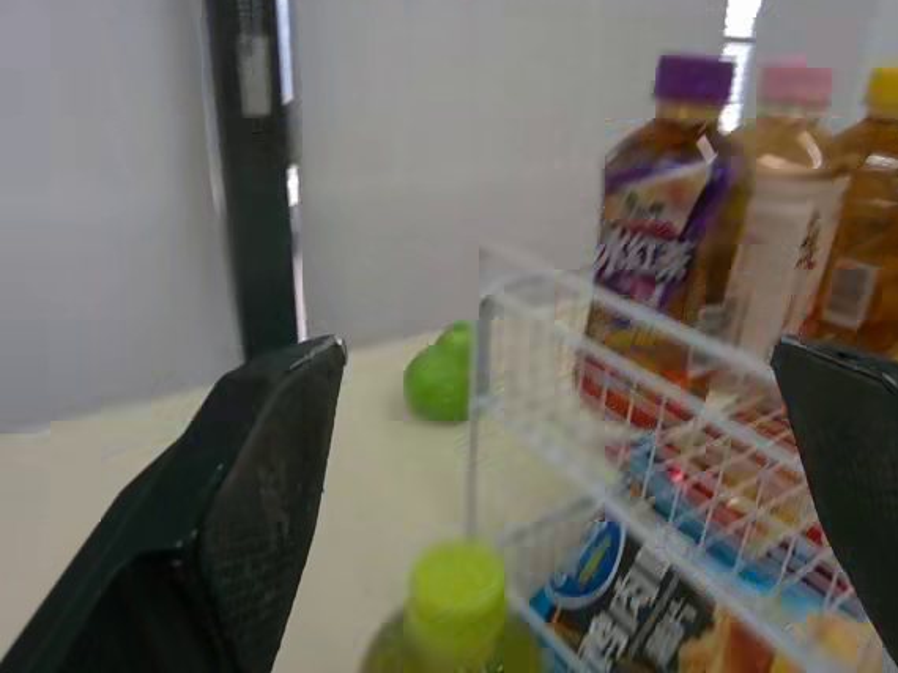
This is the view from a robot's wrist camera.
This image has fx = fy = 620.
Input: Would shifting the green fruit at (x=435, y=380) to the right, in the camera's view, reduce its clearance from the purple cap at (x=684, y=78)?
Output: yes
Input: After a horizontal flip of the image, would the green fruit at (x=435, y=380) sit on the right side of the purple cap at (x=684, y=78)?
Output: yes
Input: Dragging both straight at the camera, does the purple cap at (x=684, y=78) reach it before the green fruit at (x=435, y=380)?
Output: yes
